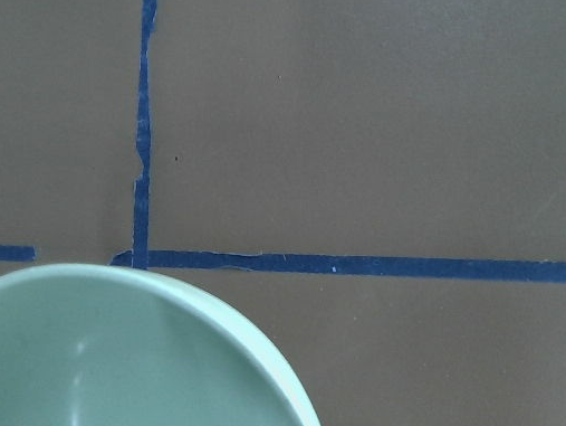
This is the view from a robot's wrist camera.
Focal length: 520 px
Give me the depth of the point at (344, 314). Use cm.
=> The depth of the point at (344, 314) is 27 centimeters.
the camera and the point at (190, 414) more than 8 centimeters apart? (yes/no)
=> yes
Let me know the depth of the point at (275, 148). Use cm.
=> The distance between the lens and the point at (275, 148) is 28 centimeters.
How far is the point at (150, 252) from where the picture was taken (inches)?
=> The z-distance from the camera to the point at (150, 252) is 12 inches.
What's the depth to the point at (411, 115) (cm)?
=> The estimated depth of the point at (411, 115) from the camera is 27 centimeters.
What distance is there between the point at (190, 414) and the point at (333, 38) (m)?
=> Taking depth into account, the point at (190, 414) and the point at (333, 38) are 0.20 meters apart.
